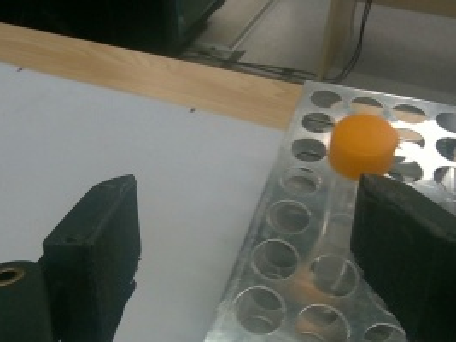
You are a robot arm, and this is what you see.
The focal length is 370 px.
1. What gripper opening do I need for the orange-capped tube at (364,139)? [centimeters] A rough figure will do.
2
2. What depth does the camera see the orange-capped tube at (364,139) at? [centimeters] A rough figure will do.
12
